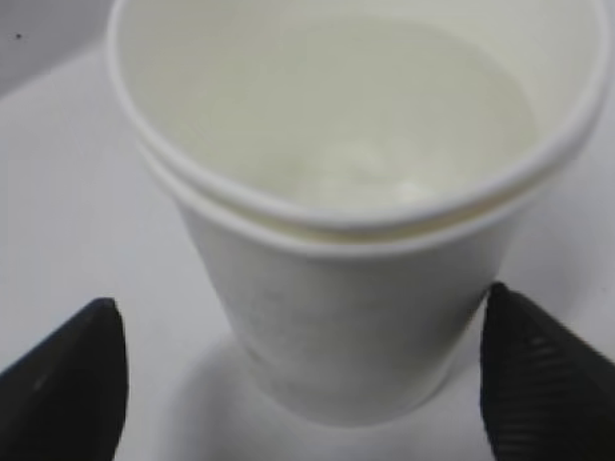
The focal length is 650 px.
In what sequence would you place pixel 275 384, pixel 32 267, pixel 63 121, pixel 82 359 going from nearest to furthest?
pixel 82 359, pixel 275 384, pixel 32 267, pixel 63 121

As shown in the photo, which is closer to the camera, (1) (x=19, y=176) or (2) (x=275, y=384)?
(2) (x=275, y=384)

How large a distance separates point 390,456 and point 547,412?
51 millimetres

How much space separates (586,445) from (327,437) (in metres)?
0.067

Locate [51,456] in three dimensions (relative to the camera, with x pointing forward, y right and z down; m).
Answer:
(0.088, -0.034, 0.030)

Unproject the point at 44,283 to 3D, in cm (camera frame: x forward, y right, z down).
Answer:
(17.1, -6.8, 1.3)

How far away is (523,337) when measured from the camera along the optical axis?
103 mm

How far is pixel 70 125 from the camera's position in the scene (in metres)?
0.209

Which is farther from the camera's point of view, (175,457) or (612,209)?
(612,209)

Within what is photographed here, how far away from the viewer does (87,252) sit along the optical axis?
17.6 cm

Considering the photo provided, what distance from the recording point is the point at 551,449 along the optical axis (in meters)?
0.095

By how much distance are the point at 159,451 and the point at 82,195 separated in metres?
0.081

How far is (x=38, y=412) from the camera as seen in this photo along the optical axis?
84 millimetres

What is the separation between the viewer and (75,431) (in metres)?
0.096

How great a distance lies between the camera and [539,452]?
99 mm

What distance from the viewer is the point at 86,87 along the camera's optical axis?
0.220 m
